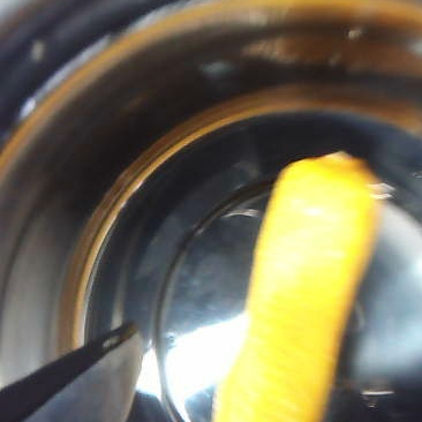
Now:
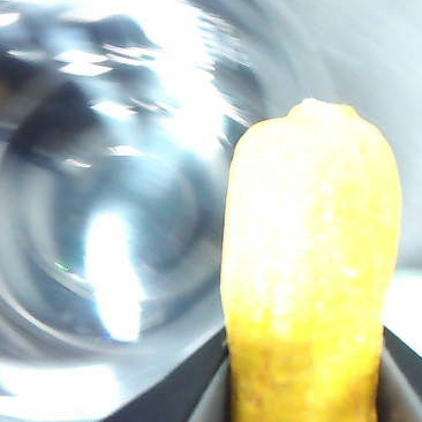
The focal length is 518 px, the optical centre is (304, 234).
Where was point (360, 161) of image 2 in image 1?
moved
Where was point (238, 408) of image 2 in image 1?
moved
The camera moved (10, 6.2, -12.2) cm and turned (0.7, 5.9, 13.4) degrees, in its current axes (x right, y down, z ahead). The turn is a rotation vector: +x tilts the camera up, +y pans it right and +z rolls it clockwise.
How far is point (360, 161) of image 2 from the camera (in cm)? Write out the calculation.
Same point in image 1: it moved, so can't triangulate
Depth by eye ≈ 10.6 cm
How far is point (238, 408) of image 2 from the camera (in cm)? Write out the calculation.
Same point in image 1: it moved, so can't triangulate
Depth by eye ≈ 10.6 cm
